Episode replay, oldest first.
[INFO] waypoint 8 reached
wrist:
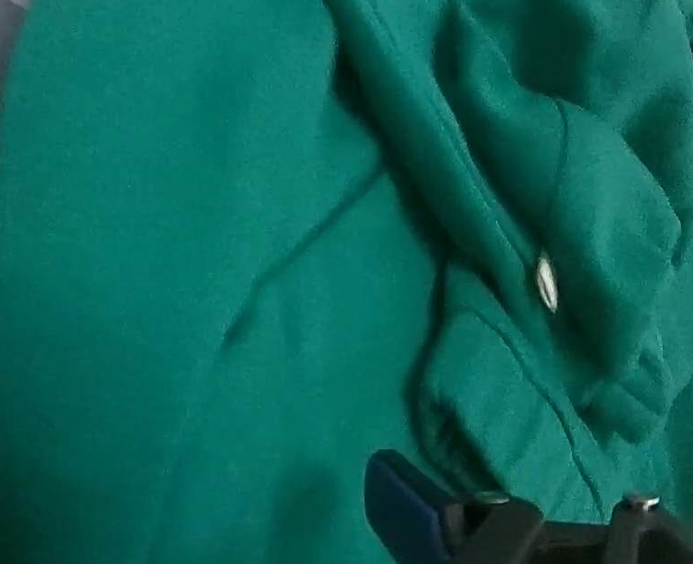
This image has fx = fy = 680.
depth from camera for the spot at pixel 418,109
about 22 cm
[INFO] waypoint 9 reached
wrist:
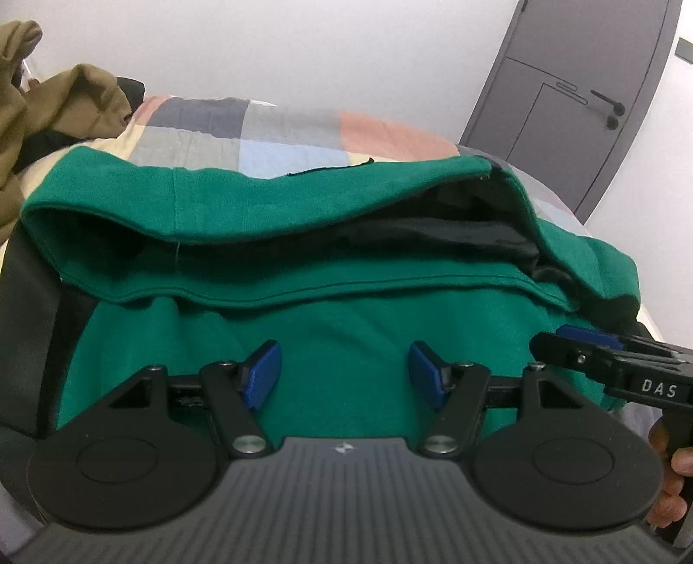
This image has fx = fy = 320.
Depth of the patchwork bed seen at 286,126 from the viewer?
about 47 cm
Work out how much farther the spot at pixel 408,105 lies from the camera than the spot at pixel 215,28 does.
about 52 cm
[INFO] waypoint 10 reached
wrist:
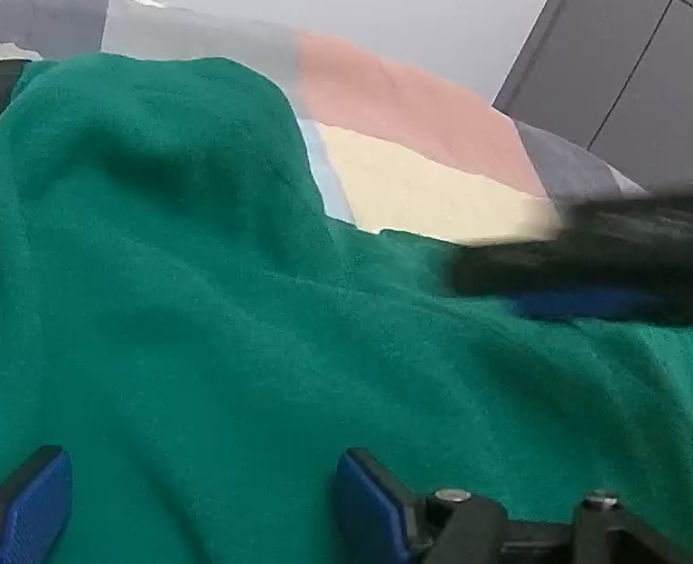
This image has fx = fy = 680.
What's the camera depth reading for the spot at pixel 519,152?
about 67 cm
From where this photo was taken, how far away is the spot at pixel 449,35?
about 170 cm
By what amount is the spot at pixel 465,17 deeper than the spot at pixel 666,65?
about 24 cm
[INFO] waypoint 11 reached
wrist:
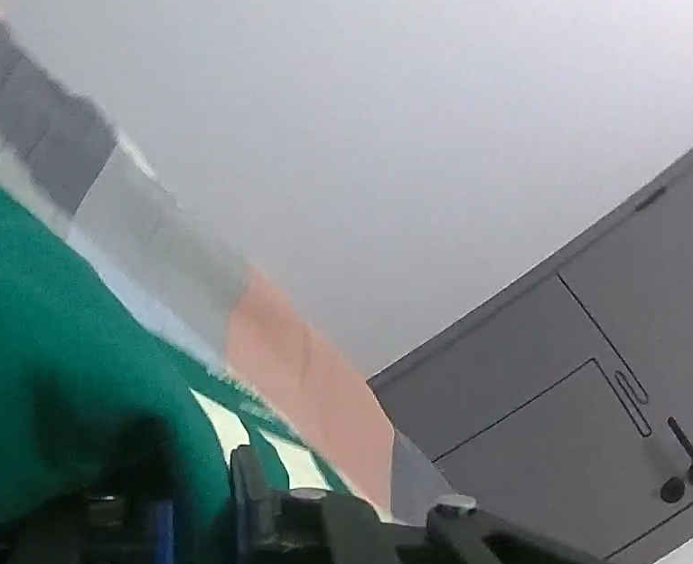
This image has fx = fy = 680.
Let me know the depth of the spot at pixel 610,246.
about 184 cm
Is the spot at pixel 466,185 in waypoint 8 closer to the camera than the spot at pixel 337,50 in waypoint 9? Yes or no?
yes
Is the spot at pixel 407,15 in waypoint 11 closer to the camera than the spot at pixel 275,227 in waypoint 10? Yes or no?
no
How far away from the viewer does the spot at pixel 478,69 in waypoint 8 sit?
about 24 cm
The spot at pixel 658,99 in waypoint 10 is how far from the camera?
about 146 cm
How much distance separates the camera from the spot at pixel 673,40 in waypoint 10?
about 143 cm
